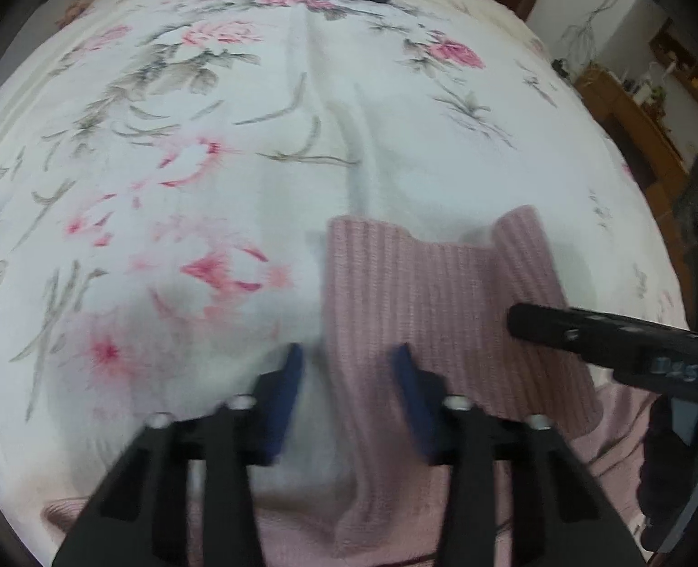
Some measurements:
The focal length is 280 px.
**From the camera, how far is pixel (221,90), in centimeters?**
The range from the camera to pixel (221,90) is 15.3 cm.

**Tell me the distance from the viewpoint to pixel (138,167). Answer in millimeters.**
In camera coordinates, pixel (138,167) has a depth of 116 mm.

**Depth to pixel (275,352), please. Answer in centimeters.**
The camera sees pixel (275,352) at a depth of 10.8 cm.

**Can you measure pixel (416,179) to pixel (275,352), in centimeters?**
As the crow flies, pixel (416,179) to pixel (275,352) is 13.1 cm.

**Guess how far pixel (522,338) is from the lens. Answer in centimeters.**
The z-distance from the camera to pixel (522,338) is 11.5 cm.

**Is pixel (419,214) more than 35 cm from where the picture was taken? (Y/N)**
N

